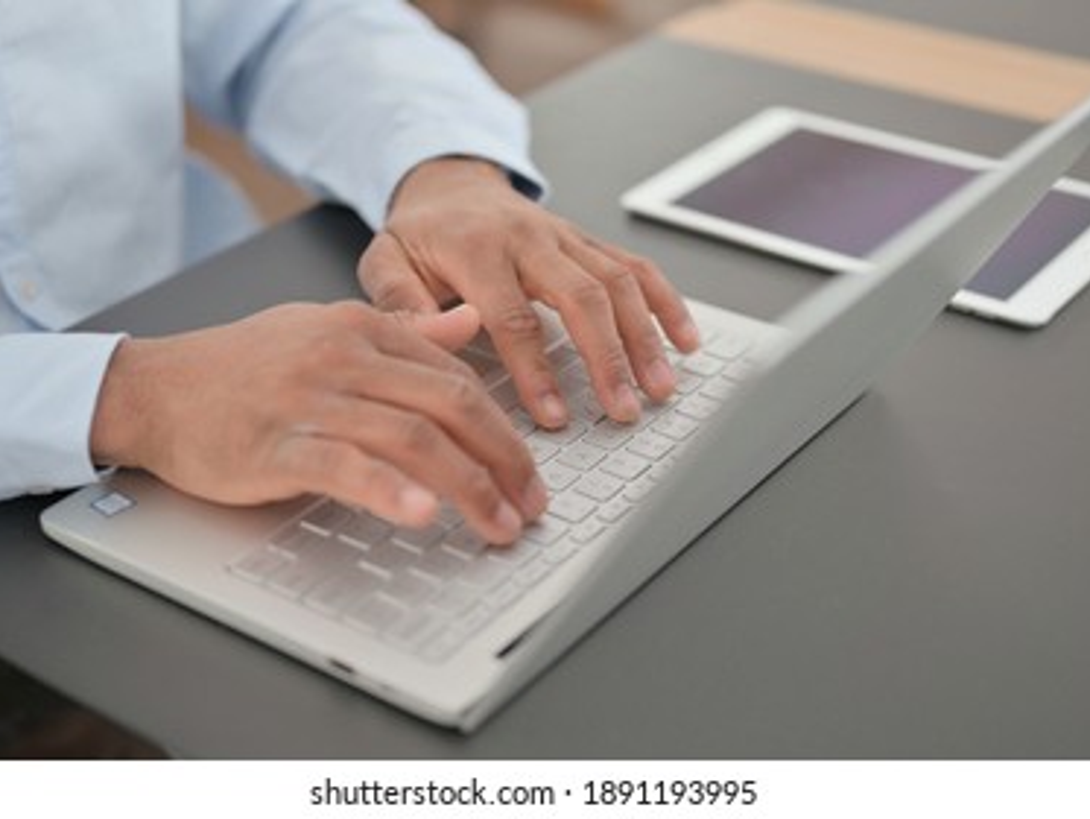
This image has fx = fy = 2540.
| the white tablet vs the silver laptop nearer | the silver laptop |
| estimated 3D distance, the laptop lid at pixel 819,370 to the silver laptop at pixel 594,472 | 10 cm |
